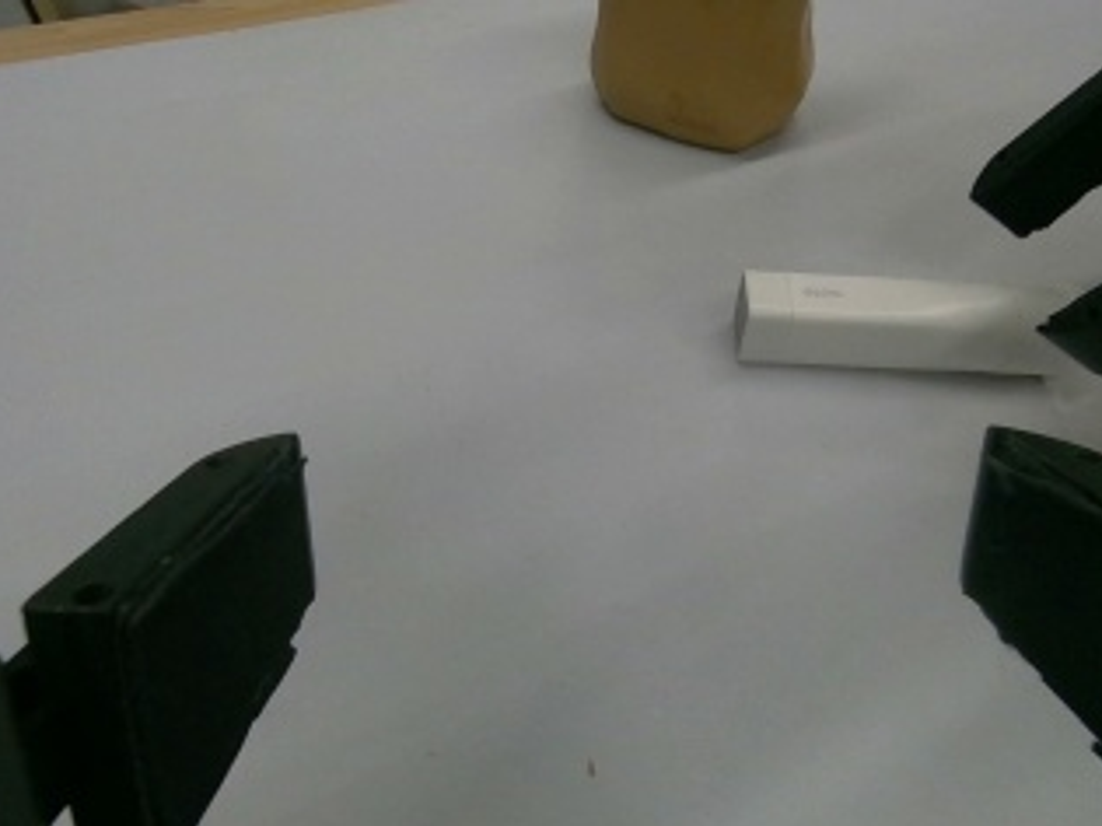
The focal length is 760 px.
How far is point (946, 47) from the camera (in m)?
0.357
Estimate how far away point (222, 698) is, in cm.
7.3
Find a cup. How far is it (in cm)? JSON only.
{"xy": [708, 64], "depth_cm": 26.4}
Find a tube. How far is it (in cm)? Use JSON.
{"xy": [879, 323], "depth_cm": 20.2}
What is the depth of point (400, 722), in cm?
15.0
